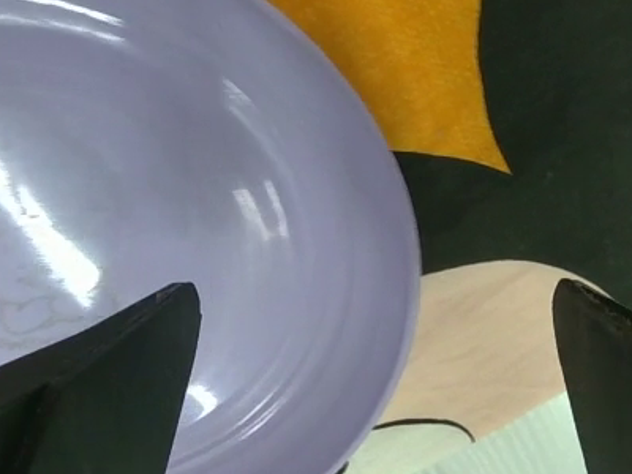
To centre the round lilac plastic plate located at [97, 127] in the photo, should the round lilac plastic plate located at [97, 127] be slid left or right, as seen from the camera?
right

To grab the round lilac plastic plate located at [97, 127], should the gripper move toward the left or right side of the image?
left

